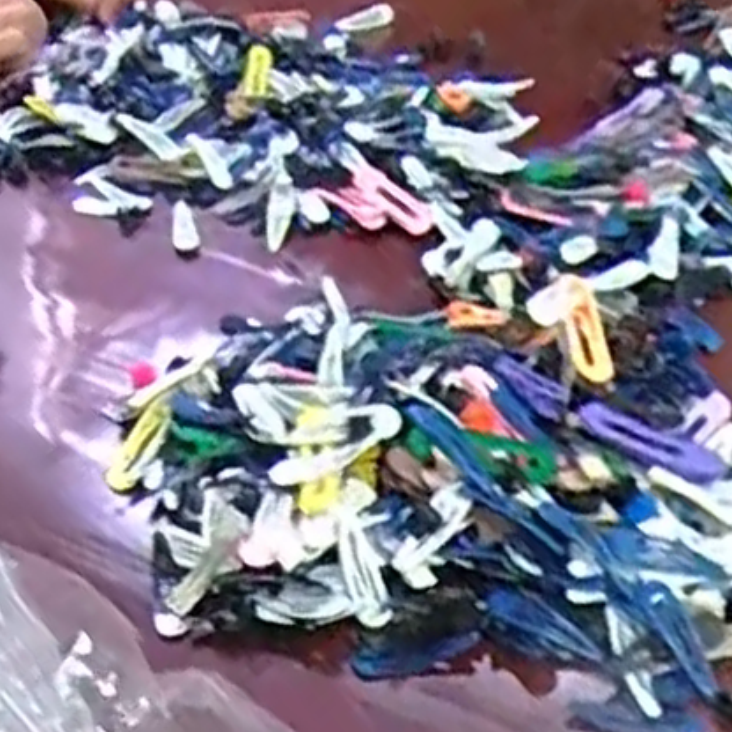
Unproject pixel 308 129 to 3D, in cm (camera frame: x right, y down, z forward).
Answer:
(-3.7, -15.1, 75.5)

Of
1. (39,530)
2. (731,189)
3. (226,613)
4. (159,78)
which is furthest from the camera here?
(159,78)

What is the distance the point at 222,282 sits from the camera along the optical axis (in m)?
0.664

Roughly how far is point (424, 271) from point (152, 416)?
18.9 cm

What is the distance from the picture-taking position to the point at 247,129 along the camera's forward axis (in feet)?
2.493

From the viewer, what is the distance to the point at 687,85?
0.821 meters

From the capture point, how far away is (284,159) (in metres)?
0.725

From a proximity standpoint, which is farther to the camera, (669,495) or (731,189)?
(731,189)

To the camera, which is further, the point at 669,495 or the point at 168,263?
the point at 168,263

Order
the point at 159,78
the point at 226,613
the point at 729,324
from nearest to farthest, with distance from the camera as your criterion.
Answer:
the point at 226,613 < the point at 729,324 < the point at 159,78

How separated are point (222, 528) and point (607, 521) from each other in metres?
0.149

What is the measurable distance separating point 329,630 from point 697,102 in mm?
488

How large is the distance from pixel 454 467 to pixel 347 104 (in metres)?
0.370

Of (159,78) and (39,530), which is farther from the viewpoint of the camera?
(159,78)

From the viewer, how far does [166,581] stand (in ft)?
1.542

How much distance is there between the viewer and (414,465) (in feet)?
1.529

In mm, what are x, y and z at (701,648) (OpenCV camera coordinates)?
(120, 102, 438)

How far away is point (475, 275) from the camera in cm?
62.3

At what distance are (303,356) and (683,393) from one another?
16.6 cm

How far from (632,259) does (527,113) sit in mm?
199

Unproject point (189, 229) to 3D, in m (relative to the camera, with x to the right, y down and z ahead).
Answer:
(-0.104, -0.080, 0.687)

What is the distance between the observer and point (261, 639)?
0.448 meters

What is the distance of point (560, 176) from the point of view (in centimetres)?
69.7
